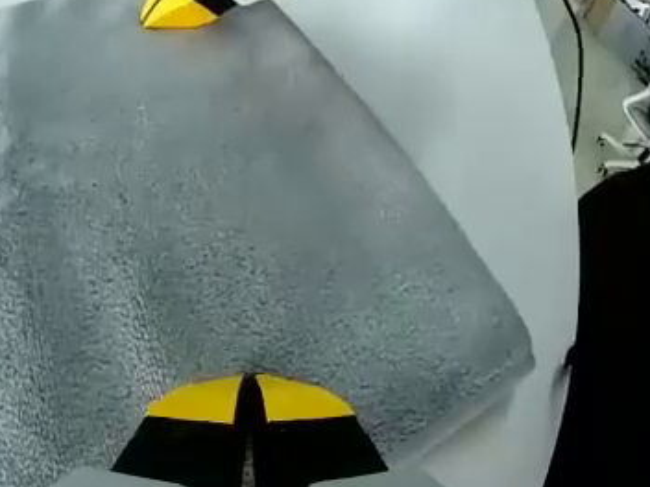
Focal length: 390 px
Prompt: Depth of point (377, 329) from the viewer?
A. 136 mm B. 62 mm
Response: A

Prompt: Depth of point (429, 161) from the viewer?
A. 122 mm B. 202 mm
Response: B

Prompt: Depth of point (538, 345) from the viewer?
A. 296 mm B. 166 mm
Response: B

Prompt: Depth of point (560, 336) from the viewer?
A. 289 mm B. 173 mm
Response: B

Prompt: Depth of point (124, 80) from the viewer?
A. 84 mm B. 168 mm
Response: B

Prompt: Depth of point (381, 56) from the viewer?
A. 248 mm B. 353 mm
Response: A

